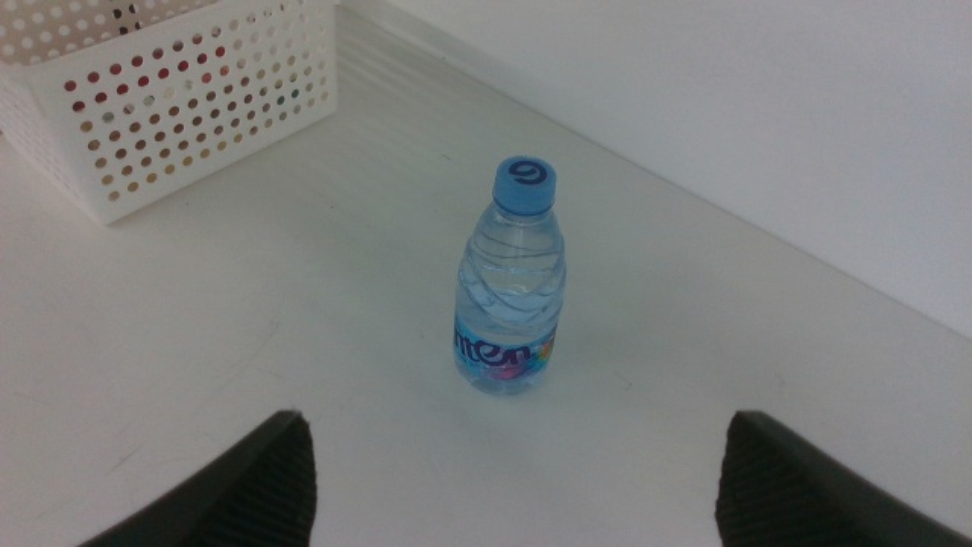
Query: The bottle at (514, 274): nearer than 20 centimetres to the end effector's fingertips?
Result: No
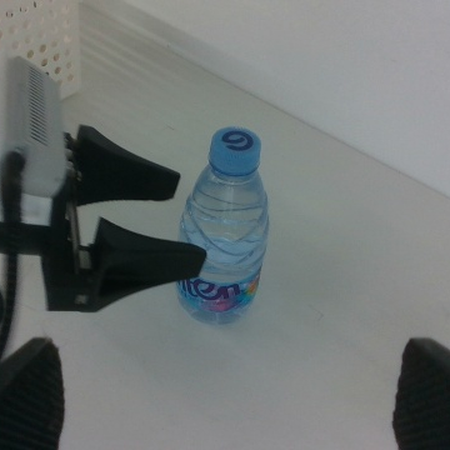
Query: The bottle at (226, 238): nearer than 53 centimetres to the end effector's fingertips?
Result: Yes
